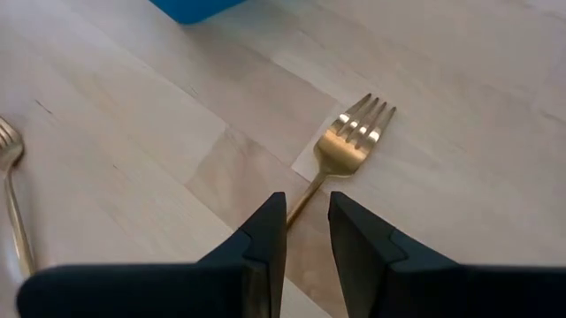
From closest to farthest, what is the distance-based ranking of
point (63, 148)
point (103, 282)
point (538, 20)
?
point (103, 282) → point (538, 20) → point (63, 148)

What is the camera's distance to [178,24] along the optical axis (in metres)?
0.21

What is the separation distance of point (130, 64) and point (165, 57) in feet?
0.10

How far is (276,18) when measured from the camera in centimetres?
18.6

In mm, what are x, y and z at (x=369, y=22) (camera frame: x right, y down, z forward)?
(52, -80, 169)

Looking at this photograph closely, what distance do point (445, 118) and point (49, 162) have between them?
26.4 cm

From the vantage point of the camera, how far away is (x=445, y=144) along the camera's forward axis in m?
0.14

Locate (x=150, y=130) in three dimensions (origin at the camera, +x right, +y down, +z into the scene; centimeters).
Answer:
(-8.8, -1.8, 19.2)

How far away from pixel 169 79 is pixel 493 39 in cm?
19.5

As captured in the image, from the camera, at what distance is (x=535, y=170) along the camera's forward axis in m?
0.13

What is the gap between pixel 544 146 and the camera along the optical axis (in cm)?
13.3

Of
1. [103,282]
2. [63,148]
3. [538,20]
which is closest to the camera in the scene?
[103,282]

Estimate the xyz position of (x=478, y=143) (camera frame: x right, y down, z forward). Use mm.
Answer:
(97, -7, 140)

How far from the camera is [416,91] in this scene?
0.15 m

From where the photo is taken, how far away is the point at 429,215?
0.14 m

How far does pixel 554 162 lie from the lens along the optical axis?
13.1 cm

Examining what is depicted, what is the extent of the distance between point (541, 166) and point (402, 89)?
0.238ft

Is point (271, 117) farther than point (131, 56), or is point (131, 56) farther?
point (131, 56)

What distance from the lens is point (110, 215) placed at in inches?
7.33

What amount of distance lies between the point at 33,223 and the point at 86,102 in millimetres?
94

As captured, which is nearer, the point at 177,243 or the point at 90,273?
the point at 90,273

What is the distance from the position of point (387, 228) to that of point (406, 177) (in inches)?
3.22

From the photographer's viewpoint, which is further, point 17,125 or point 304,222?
point 17,125
